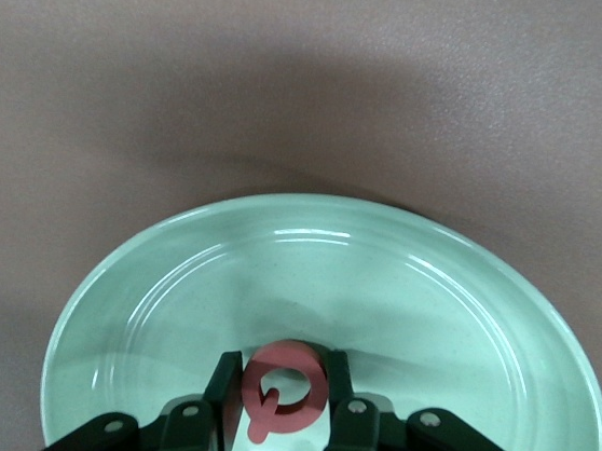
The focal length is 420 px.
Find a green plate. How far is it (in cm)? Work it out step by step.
Location: (438, 286)
Endpoints: (64, 310), (581, 347)
Span in pixels = sqrt((581 - 64)^2 + (347 - 310)^2) = 518 px
True span: about 16.4 cm
Distance from the camera = focal length * true span / span in pixels = 420 * 16.4 / 518 = 13.3 cm
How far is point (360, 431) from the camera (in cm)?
10.5
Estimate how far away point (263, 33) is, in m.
0.130
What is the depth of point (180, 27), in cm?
13.2
